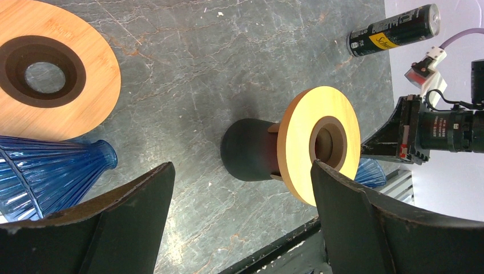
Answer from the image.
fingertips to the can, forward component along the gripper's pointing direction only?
33 centimeters
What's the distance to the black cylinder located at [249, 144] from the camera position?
30 centimeters
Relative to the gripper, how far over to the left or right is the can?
29 centimeters right
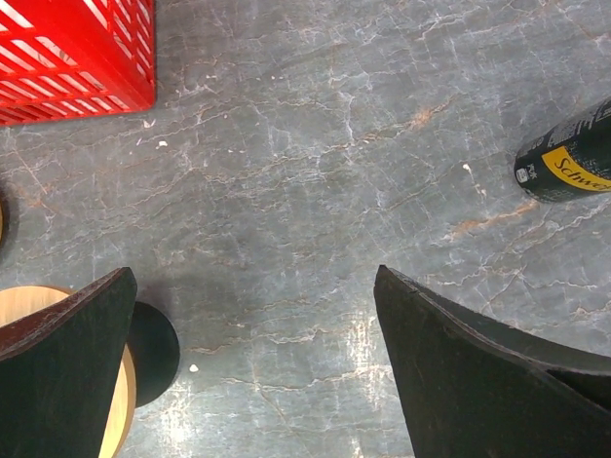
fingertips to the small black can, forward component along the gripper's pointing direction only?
10 centimeters
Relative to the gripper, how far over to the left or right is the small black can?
20 centimeters right
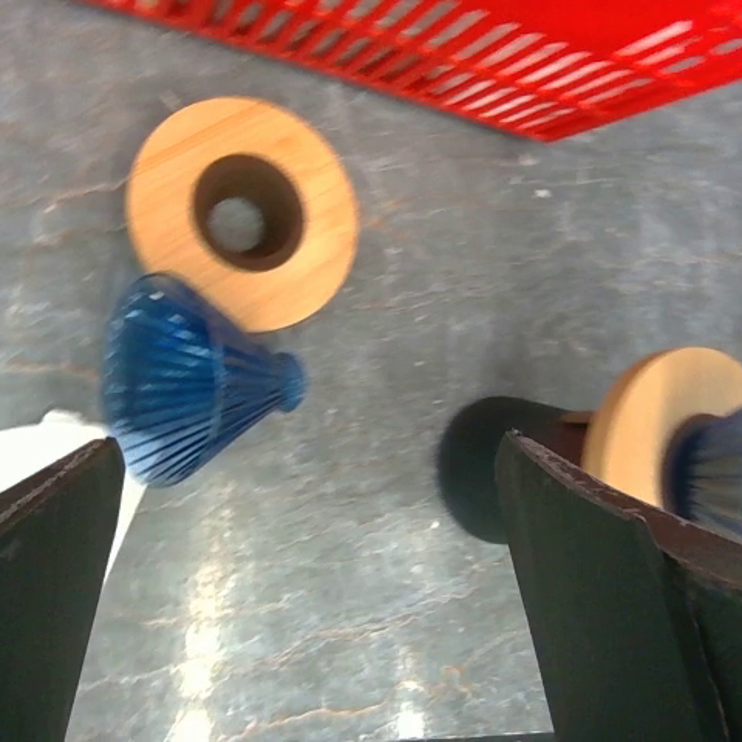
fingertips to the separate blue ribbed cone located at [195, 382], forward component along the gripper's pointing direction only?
10 centimeters
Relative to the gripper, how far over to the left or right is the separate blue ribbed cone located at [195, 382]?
5 centimeters left
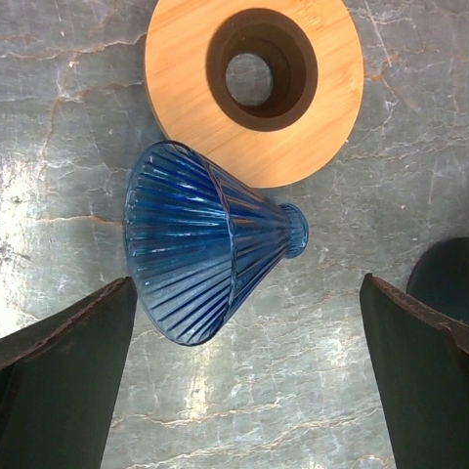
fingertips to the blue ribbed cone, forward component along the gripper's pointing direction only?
4 centimeters
